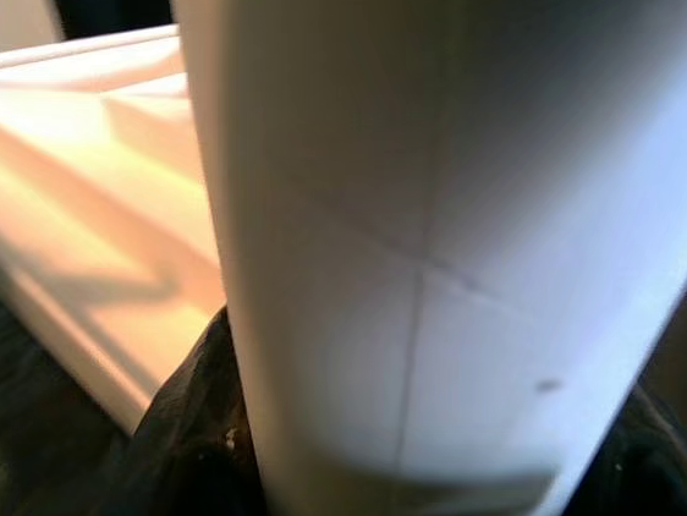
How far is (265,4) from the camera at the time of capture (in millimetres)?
42

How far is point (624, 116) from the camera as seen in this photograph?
0.139 ft

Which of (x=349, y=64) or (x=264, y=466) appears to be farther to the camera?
(x=264, y=466)

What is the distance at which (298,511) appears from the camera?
6.2 cm

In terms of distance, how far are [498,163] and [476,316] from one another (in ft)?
0.05

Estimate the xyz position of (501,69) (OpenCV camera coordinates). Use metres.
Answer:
(0.013, -0.015, 0.039)

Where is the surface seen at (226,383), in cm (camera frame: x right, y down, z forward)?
(-1.5, 1.6, 6.4)

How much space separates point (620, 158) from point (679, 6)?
1.2 cm

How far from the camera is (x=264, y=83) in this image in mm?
45

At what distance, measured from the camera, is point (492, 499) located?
56 millimetres

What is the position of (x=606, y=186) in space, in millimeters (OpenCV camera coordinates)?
(24, -7, 45)

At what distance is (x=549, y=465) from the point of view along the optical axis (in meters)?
0.06

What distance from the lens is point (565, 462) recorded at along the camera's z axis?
0.187 feet

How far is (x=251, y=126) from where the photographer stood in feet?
0.16

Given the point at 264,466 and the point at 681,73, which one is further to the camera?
the point at 264,466

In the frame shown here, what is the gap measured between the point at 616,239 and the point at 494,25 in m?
0.03

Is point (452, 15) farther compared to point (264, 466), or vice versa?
point (264, 466)

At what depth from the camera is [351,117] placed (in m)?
0.04

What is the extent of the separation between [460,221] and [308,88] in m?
0.02
